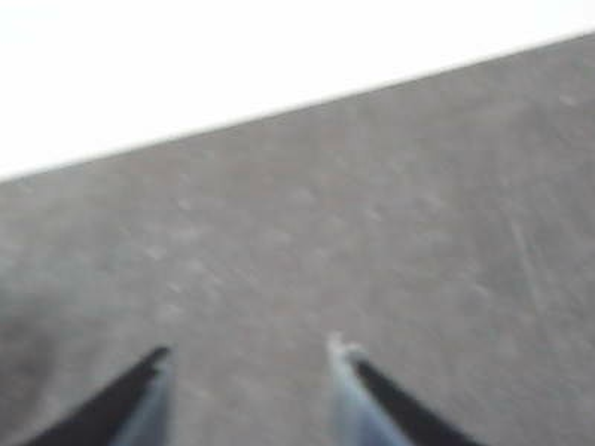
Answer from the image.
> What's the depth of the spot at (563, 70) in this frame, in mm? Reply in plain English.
From where the picture was taken, the spot at (563, 70) is about 695 millimeters away.
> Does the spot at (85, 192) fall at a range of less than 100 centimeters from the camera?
Yep
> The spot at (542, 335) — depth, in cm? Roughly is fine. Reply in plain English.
The camera is separated from the spot at (542, 335) by 37 centimeters.
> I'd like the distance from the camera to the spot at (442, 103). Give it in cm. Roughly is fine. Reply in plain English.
The spot at (442, 103) sits 69 centimeters from the camera.
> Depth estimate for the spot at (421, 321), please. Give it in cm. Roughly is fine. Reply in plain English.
The z-distance from the camera to the spot at (421, 321) is 40 centimeters.
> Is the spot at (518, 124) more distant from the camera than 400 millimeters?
Yep
